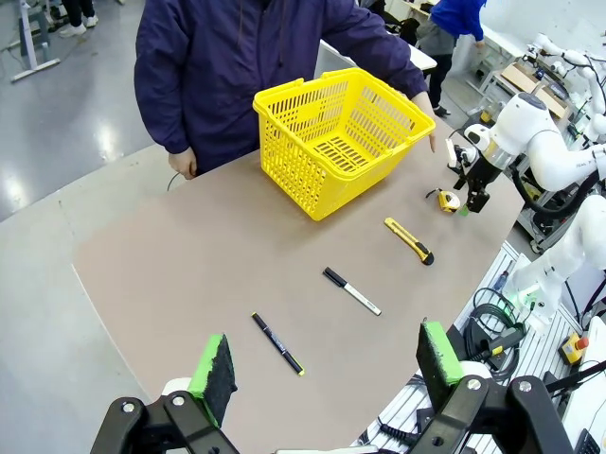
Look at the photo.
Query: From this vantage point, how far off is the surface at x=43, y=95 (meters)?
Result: 1.965 meters
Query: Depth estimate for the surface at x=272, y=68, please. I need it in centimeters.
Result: 70.6 centimeters
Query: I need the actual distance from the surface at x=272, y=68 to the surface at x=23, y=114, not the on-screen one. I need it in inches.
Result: 90.8 inches
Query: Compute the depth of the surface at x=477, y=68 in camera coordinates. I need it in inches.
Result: 142.1 inches
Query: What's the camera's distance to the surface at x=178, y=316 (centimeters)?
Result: 54.6 centimeters
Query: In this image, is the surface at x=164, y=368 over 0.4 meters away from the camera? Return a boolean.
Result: true
